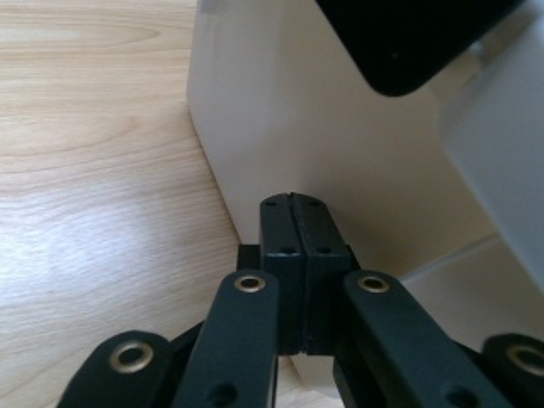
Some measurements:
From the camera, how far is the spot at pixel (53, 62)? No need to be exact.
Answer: 7 inches.
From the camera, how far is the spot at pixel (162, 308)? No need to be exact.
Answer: 6 inches.
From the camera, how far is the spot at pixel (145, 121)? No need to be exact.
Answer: 7 inches.
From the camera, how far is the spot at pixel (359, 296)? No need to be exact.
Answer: 3 inches.
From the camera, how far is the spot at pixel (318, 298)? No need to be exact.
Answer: 3 inches.
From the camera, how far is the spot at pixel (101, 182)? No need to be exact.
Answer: 6 inches.
